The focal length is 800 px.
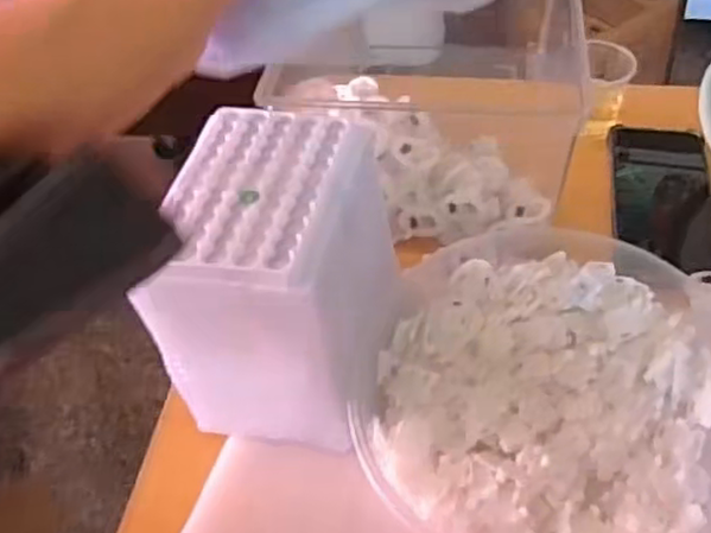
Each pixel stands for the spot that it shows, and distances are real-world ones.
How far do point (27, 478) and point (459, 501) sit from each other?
1.092 metres

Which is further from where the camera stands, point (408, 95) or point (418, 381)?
point (408, 95)

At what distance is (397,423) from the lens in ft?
1.543

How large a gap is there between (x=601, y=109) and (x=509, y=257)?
0.635 feet

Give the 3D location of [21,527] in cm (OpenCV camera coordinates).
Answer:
(-50.3, 39.6, 135.4)

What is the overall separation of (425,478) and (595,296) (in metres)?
0.157

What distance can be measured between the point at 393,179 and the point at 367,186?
0.098 m

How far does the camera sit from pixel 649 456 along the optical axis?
0.444 m

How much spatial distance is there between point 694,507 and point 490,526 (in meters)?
0.107

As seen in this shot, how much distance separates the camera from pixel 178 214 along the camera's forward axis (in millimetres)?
418

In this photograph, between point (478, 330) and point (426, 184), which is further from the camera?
point (426, 184)

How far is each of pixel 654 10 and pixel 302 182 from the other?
1138 millimetres

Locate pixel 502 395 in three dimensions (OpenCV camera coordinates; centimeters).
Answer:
(8.8, 7.6, 47.4)

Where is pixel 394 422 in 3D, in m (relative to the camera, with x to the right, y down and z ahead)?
(0.024, 0.089, 0.473)

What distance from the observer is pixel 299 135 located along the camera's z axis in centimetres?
45.2

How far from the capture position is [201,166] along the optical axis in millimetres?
443

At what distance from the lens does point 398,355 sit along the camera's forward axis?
19.56 inches

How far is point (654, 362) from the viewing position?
0.471 m

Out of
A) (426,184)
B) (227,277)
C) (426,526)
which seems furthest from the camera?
(426,184)

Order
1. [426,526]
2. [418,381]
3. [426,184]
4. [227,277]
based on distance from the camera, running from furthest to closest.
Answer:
1. [426,184]
2. [418,381]
3. [426,526]
4. [227,277]

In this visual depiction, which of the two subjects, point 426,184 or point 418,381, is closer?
point 418,381

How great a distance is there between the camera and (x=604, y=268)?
1.661ft

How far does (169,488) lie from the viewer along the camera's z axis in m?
0.487
